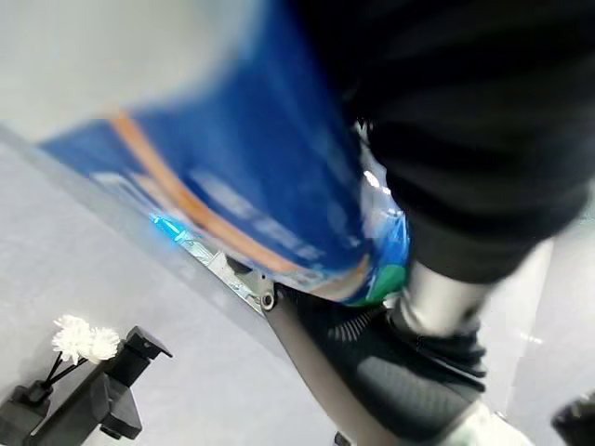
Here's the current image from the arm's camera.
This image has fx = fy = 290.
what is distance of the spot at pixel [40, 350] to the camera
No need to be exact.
Depth: 35 cm.
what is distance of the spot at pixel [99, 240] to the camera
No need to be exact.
Depth: 39 cm.
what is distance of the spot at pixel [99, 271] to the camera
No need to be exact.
Depth: 39 cm.
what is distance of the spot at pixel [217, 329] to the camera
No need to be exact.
Depth: 49 cm.
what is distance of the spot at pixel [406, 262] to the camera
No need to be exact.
Depth: 13 cm.
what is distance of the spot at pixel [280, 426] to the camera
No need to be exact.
Depth: 57 cm.
